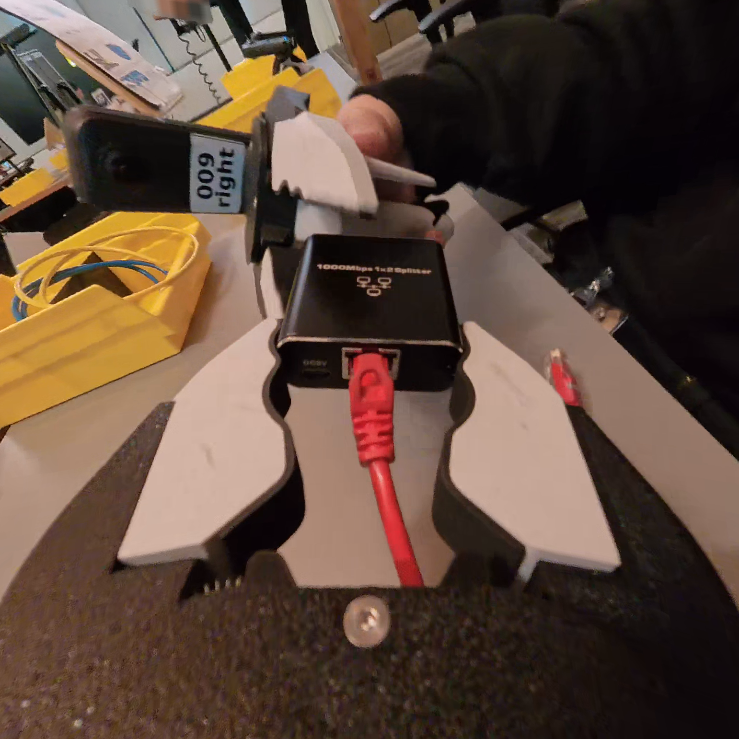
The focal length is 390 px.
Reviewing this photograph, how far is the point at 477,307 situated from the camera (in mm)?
279

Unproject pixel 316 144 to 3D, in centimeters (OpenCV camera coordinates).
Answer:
(-1.7, -7.2, 12.1)

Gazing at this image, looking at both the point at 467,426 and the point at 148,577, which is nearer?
the point at 148,577

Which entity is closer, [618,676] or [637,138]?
[618,676]

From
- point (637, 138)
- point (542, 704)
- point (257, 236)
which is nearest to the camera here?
point (542, 704)

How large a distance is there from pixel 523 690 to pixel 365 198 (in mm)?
106

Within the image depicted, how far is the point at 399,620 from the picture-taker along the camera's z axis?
0.05 m

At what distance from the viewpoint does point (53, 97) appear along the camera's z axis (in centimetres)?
184.7

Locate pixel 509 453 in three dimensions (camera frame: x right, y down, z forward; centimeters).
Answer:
(2.8, 1.7, 7.7)

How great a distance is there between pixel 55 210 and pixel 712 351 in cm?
378.5

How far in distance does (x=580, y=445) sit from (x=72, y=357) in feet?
1.51

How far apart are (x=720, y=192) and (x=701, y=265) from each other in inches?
3.02

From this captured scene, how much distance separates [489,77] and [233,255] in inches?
14.89

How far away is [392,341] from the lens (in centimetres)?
10.7

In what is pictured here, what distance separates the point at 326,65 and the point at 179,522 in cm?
152.0

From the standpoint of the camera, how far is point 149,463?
0.248 feet

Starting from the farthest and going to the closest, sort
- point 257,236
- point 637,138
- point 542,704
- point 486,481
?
point 637,138 → point 257,236 → point 486,481 → point 542,704

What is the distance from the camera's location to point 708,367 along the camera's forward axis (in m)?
0.21

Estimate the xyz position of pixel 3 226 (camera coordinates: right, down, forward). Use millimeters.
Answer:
(-2627, -1031, 2742)

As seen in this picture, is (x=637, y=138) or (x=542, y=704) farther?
(x=637, y=138)

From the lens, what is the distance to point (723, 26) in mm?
211

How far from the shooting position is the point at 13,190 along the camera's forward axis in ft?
8.35

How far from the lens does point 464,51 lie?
255 millimetres
